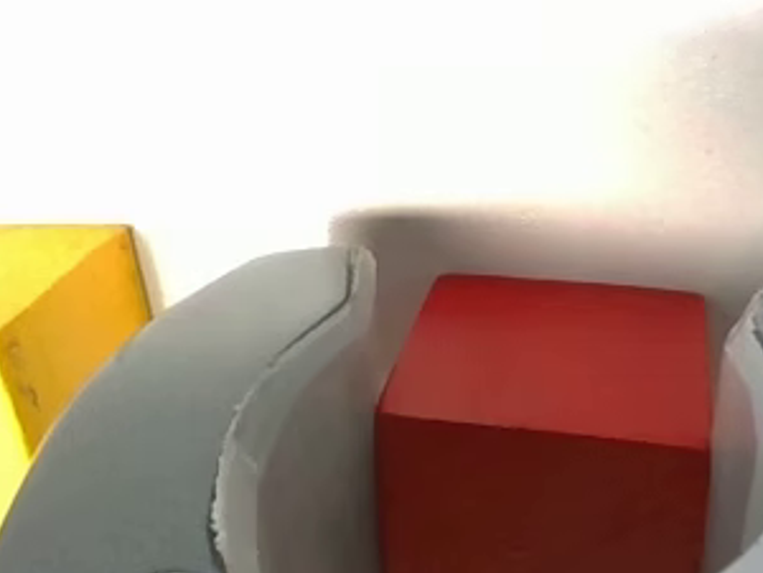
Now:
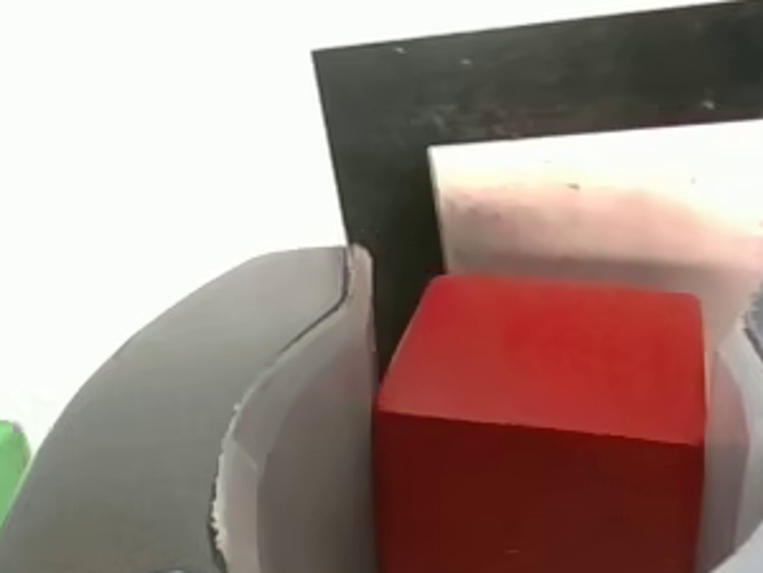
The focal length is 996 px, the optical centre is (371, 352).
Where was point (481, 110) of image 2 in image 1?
out of view
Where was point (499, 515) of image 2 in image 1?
moved
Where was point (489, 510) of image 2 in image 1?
moved
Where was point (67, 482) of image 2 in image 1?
on the gripper
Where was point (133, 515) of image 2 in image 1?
on the gripper
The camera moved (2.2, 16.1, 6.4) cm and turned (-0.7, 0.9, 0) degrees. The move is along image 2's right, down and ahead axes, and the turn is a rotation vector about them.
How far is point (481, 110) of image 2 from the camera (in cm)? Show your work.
In image 1: out of view, so can't triangulate
Depth ≈ 16.1 cm
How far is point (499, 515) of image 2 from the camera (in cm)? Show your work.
In image 1: it moved, so can't triangulate
Depth ≈ 11.8 cm
